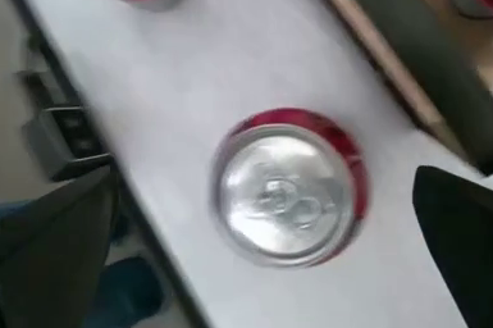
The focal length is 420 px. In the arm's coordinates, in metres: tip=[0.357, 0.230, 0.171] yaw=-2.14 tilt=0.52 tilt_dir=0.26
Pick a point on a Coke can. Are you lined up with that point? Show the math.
Coke can: pixel (291, 182)
Spot straight below the gripper: (308, 165)
Error right in the image ≈ -0.006 m
Error up in the image ≈ -0.006 m
Image right, in the arm's axes = (cos(yaw), sin(yaw)) = (cos(-2.14), sin(-2.14)) = (-0.539, -0.842)
Image up, in the arm's axes = (-sin(yaw), cos(yaw)) = (0.842, -0.539)
Move = error right × image right + error up × image up = -0.006 × (-0.539, -0.842) + (-0.006) × (0.842, -0.539) = (-0.002, 0.008) m
Goal = tip + move = (0.357, 0.230) + (-0.002, 0.008) = (0.355, 0.238) m
Distance to move = √((-0.002)² + 0.008²) = 0.008 m
Lined up (within 0.02 m)? 0.008 < 0.02, so yes
